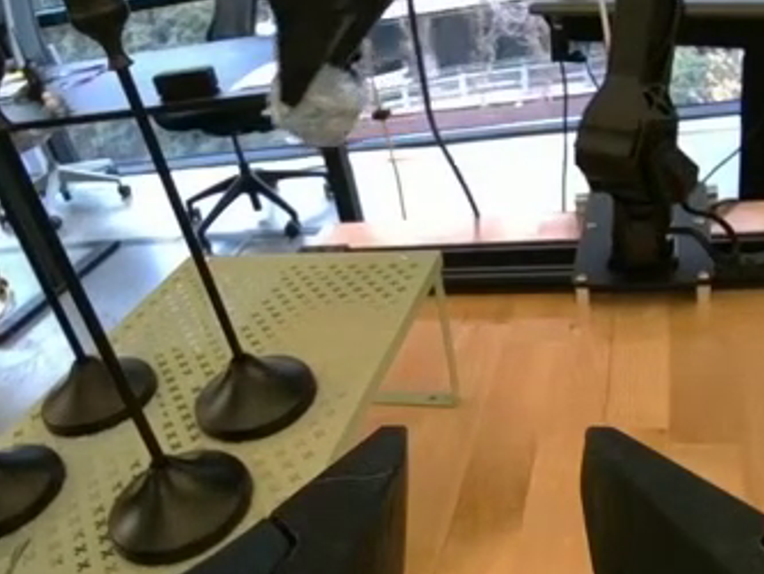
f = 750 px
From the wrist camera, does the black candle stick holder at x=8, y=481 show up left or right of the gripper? Left
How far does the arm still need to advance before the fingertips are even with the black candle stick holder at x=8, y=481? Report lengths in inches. Approx. 9.1 inches
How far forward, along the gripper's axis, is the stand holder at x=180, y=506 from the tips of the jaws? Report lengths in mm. Approx. 195 millimeters
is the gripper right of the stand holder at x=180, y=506 Yes
